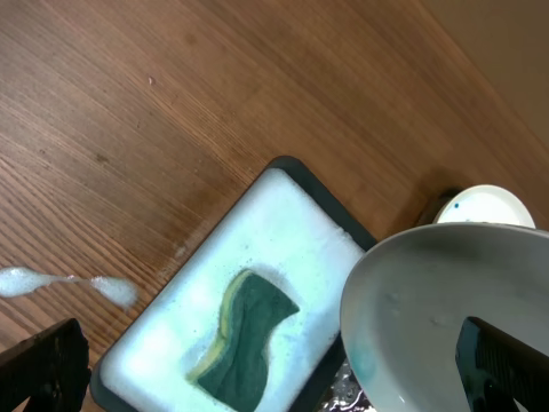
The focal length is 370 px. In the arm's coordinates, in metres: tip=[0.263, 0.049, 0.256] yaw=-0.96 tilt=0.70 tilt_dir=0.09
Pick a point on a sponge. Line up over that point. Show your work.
Sponge: at (246, 333)
Going straight down, the gripper lands at: (159, 278)
Offset right in the picture ~ 0.083 m
Offset up in the picture ~ -0.053 m
Picture right, in the arm's axes = (cos(yaw), sin(yaw)) = (cos(-0.96), sin(-0.96)) = (0.574, -0.819)
Picture up, in the arm's axes = (-sin(yaw), cos(yaw)) = (0.819, 0.574)
Move = offset right * picture right + offset up * picture up = 0.083 * (0.574, -0.819) + (-0.053) * (0.819, 0.574) = (0.004, -0.098) m
Goal = tip + move = (0.263, 0.049) + (0.004, -0.098) = (0.267, -0.049) m
Distance to move = sqrt(0.004**2 + (-0.098)**2) = 0.098 m
Lined up before moving (within 0.02 m)? 0.098 >= 0.02, so no
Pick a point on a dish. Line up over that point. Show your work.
Dish: at (284, 230)
Going straight down, the gripper lands at: (159, 278)
Offset right in the picture ~ 0.122 m
Offset up in the picture ~ 0.049 m
Picture right, in the arm's axes = (cos(yaw), sin(yaw)) = (cos(-0.96), sin(-0.96)) = (0.574, -0.819)
Picture up, in the arm's axes = (-sin(yaw), cos(yaw)) = (0.819, 0.574)
Move = offset right * picture right + offset up * picture up = 0.122 * (0.574, -0.819) + 0.049 * (0.819, 0.574) = (0.110, -0.072) m
Goal = tip + move = (0.263, 0.049) + (0.110, -0.072) = (0.373, -0.023) m
Distance to move = sqrt(0.110**2 + (-0.072)**2) = 0.131 m
Lined up before moving (within 0.02 m)? 0.131 >= 0.02, so no
